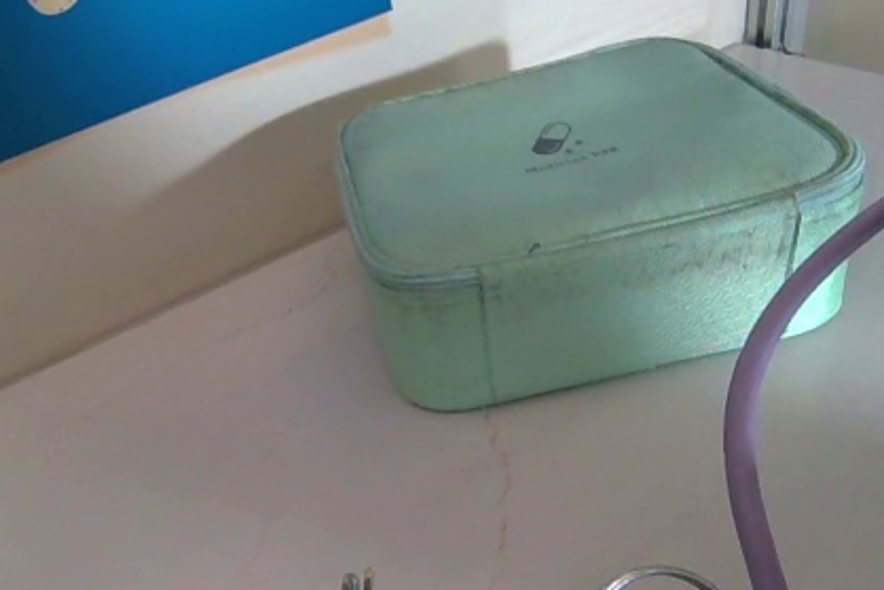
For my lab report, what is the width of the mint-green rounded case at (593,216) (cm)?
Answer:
~24.4 centimeters
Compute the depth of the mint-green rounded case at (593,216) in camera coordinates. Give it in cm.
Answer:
~40.7 centimeters
